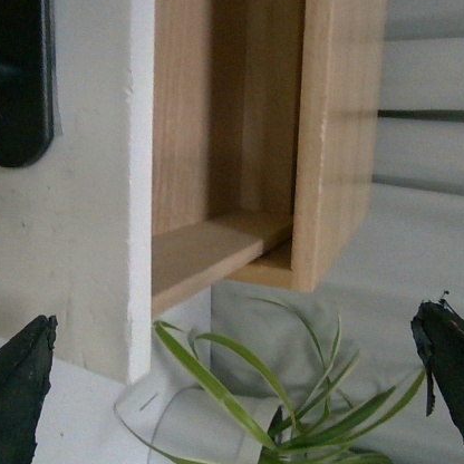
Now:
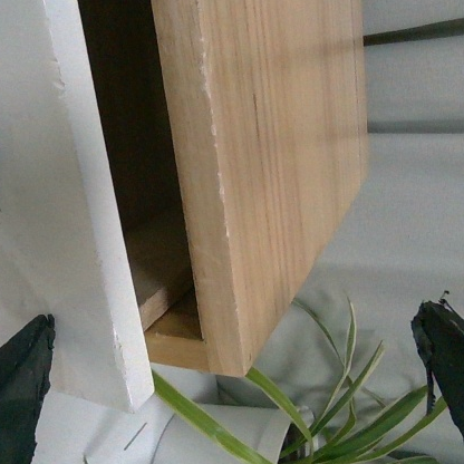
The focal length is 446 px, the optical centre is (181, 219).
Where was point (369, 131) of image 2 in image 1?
[372, 181]
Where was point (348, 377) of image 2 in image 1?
[327, 378]
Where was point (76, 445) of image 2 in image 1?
[106, 395]
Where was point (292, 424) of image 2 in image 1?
[280, 407]
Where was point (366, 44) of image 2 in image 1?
[378, 115]
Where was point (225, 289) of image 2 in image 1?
[310, 240]
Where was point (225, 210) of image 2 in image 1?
[319, 197]
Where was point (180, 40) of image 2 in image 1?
[313, 110]
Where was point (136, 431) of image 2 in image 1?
[150, 397]
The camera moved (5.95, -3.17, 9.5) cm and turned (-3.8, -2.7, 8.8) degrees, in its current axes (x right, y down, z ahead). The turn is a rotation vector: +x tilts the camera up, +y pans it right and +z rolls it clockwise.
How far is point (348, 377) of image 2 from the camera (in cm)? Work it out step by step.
In image 1: (327, 378)
Lens distortion: small
Without the rotation = (327, 378) rotated by (3.8, 2.7, -8.8) degrees = (368, 322)
Parallax in y = 322 − 377 = -55 px
Pixels from centre = 322 − 219 = 103 px
Depth = (focal length × move down − pixels from centre × move ahead) / parallax = (446 × (-3.17) − 103 × 9.5) / (-55) = (-1413.82 − 978.5) / (-55) = -2392.32 / (-55) = 43.5 cm
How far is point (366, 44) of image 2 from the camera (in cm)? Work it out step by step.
In image 1: (378, 115)
Lens distortion: small
Without the rotation = (378, 115) rotated by (3.8, 2.7, -8.8) degrees = (386, 49)
Parallax in x = 386 − 366 = 20 px
Pixels from centre = 386 − 181 = 205 px
Depth = (focal length × move right − pixels from centre × move ahead) / parallax = (446 × 5.95 − 205 × 9.5) / 20 = (2653.7 − 1947.5) / 20 = 706.2 / 20 = 35.3 cm
